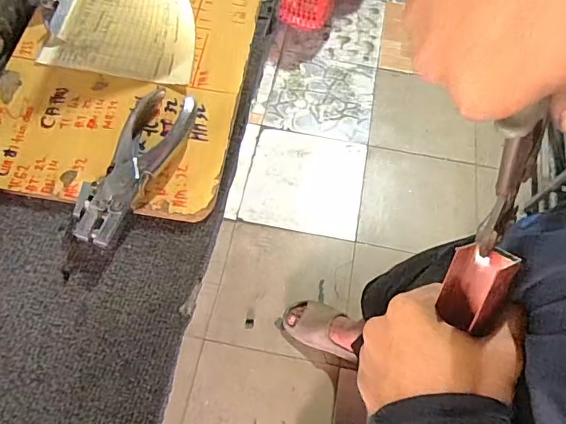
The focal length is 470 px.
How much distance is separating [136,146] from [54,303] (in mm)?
158

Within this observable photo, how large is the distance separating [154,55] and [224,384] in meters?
1.07

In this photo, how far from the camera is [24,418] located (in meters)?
0.34

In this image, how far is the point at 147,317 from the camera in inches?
15.12

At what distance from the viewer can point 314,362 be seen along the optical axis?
54.44 inches

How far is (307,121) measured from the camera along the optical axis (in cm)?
179.7

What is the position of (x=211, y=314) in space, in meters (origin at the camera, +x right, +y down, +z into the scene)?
(-0.217, 0.313, 1.425)

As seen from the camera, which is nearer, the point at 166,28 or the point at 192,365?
the point at 166,28

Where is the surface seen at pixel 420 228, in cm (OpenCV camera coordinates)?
(47.3, 5.6, 161.3)

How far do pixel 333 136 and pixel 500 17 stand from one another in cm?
163.1

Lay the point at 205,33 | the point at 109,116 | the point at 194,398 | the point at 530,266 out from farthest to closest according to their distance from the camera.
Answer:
the point at 194,398 > the point at 205,33 > the point at 109,116 > the point at 530,266

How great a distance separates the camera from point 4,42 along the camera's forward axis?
487mm

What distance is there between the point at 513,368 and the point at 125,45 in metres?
0.47

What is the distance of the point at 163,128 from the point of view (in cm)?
46.2

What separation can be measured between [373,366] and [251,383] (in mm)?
1112

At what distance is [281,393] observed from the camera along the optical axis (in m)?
1.35

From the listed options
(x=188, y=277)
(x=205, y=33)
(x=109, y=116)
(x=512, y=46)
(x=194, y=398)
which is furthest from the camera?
(x=194, y=398)

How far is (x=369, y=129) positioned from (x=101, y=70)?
1.42 metres

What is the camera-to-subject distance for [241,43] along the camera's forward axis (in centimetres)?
52.3

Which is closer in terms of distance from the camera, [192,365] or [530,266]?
[530,266]

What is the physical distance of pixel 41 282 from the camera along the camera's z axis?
1.274ft

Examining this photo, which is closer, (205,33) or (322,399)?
(205,33)

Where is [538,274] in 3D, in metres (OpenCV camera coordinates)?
(0.160, 0.039, 0.294)
